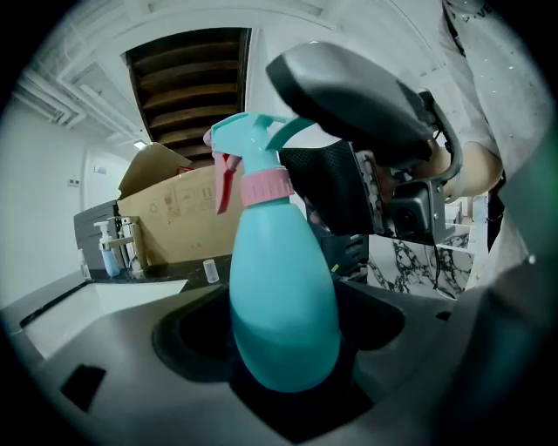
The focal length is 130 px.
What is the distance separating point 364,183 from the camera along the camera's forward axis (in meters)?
0.104

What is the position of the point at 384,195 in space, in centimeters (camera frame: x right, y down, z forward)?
(9.4, -2.3, 10.1)

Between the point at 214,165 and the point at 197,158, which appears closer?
the point at 214,165

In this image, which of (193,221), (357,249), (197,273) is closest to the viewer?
(197,273)

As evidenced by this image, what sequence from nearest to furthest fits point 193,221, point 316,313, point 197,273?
point 316,313
point 197,273
point 193,221

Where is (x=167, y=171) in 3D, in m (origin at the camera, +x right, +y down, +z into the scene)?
(-0.543, -0.239, 0.493)

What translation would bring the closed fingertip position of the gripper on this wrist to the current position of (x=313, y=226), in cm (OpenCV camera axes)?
(22.2, -1.0, 80.7)

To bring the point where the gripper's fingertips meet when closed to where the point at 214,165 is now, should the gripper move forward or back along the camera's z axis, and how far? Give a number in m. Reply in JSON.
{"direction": "forward", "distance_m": 0.217}

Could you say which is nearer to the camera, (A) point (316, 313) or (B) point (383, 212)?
(A) point (316, 313)

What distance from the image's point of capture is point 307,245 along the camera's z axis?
0.066 m

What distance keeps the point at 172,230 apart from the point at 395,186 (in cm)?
49.9

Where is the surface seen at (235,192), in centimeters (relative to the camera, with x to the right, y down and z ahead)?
(-13.0, -8.3, 36.2)

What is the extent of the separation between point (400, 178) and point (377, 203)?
0.031m

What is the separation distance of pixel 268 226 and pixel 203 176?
1.176 ft

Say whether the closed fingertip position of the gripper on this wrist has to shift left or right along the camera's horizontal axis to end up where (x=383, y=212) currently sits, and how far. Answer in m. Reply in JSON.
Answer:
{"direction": "right", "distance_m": 0.088}

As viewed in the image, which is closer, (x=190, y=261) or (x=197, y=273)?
(x=197, y=273)

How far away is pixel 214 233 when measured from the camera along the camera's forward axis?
1.225ft

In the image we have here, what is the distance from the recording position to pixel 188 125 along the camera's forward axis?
4.225 ft

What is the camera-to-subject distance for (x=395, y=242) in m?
0.444

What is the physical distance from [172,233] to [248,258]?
0.421 meters

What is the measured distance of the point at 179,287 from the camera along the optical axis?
22.8cm

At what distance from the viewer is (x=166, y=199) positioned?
30.9 cm

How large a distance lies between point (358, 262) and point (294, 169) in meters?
1.136

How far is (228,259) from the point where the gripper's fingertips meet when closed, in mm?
311

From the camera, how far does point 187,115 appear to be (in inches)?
44.89

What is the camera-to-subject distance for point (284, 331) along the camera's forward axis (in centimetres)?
5.3
